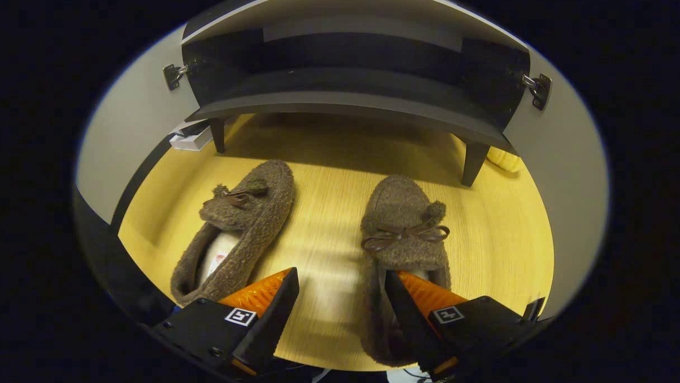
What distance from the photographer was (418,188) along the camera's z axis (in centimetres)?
20.0

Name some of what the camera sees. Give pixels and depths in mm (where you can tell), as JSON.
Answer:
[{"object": "small white box", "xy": [192, 140]}, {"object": "low dark bottom shelf", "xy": [351, 98], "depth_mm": 179}]

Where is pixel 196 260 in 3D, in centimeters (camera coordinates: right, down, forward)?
(-15.2, 8.1, 12.9)

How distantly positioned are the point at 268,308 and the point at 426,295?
3.85 inches

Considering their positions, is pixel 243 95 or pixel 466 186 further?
pixel 466 186

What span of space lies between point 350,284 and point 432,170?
0.234 meters

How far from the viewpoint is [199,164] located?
0.276 m

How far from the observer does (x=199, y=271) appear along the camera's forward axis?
13.0 cm

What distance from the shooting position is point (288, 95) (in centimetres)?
19.1

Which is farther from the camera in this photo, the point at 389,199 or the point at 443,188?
the point at 443,188

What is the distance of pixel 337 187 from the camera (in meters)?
0.246

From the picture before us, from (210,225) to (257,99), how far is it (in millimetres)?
185

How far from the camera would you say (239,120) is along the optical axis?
0.373m

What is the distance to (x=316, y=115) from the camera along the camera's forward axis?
37.0 centimetres

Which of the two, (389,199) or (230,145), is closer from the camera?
(389,199)

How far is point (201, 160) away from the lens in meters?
0.283

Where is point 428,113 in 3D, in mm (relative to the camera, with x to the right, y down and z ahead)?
(97, -98, 162)

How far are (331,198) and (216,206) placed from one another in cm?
14.2
